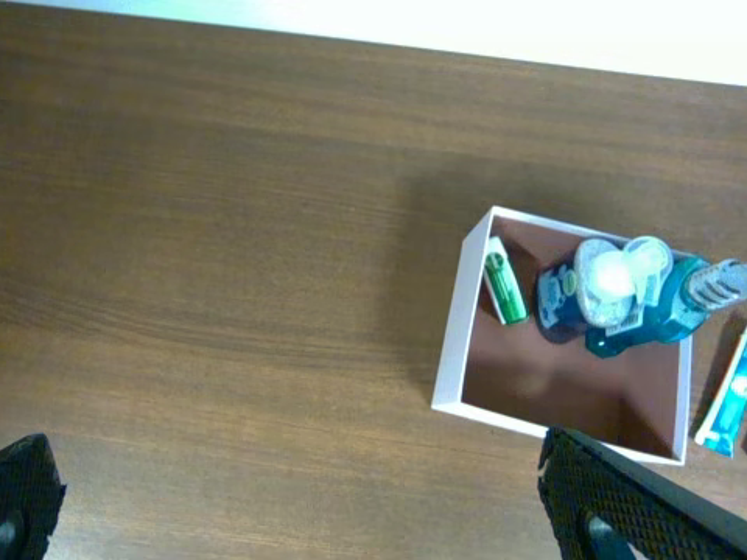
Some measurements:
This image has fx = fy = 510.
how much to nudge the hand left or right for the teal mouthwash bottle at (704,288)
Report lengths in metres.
0.301 metres to the right or so.
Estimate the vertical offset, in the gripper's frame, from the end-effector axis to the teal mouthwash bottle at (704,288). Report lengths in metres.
Move the gripper 0.100 metres down.
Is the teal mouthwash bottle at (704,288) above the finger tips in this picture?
Yes.
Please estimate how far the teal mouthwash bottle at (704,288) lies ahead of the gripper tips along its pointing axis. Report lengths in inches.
10.6 inches more.
